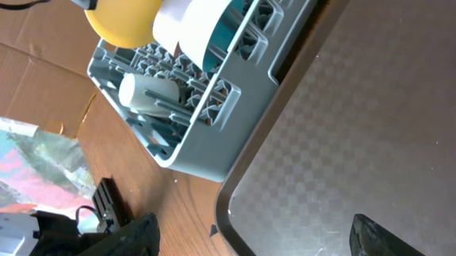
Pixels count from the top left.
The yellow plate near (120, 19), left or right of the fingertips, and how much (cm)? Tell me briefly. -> Around 20.6 centimeters left.
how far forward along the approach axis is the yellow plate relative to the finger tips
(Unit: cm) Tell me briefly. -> 36.8 centimeters.
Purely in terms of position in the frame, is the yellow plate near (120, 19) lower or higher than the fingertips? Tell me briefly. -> In the frame, the yellow plate near (120, 19) appears higher than the fingertips.
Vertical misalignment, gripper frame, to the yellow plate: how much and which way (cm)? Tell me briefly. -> Shift 7.9 centimeters up to line up.
